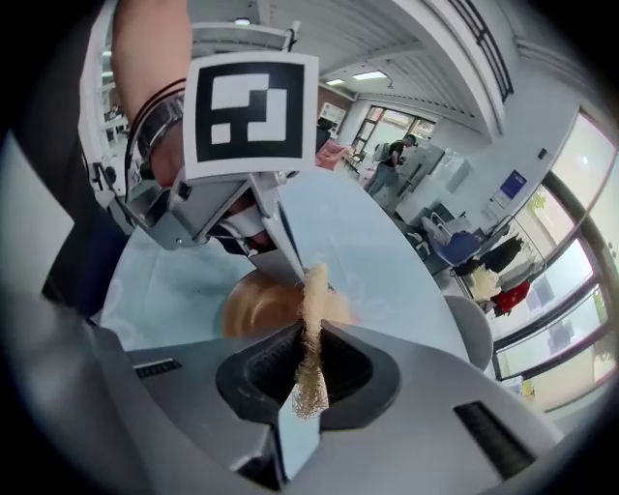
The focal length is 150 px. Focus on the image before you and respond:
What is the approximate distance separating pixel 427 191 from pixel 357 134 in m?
3.545

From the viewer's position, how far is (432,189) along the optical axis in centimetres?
218.4

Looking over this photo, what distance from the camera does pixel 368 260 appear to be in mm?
300

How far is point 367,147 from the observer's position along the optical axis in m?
3.962

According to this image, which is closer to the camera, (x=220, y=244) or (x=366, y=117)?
(x=220, y=244)

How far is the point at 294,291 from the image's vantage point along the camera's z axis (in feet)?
0.546

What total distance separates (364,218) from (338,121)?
625.4 centimetres

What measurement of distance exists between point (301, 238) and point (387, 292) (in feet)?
0.650

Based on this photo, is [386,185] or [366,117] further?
[366,117]

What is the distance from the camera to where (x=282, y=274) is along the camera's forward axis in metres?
0.140

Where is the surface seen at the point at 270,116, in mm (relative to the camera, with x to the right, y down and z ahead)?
(-23, -73, 63)

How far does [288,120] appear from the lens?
0.220 feet

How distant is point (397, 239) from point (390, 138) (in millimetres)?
4576

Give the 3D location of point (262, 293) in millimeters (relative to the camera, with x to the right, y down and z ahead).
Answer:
(-55, 51, 154)

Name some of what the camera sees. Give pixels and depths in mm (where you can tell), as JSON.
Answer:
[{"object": "bowl", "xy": [254, 306], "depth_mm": 149}, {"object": "scrubber", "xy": [310, 334]}]

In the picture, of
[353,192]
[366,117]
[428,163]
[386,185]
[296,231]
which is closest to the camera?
[296,231]

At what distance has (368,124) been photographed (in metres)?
3.843

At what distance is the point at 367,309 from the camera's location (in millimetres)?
219
